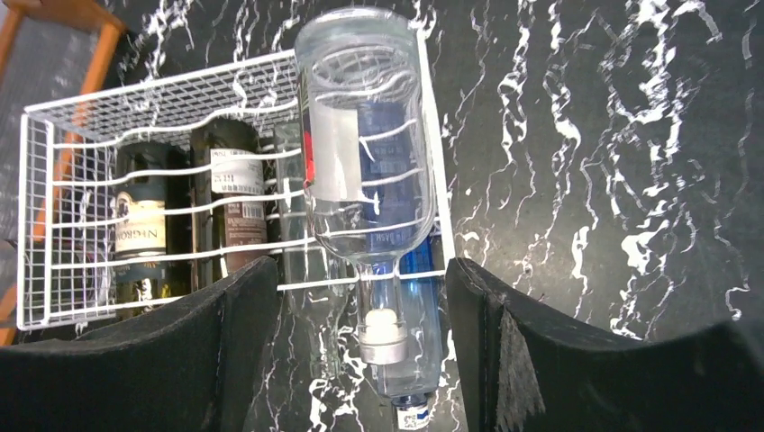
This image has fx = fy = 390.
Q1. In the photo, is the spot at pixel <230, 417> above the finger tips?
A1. no

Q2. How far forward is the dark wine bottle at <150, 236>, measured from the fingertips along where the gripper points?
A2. 163 millimetres

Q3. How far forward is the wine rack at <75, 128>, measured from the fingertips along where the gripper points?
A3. 251 millimetres

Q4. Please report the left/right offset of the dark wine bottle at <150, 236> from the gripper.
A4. 229 millimetres to the left

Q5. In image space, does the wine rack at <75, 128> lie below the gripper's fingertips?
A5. no

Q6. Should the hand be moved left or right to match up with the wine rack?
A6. left

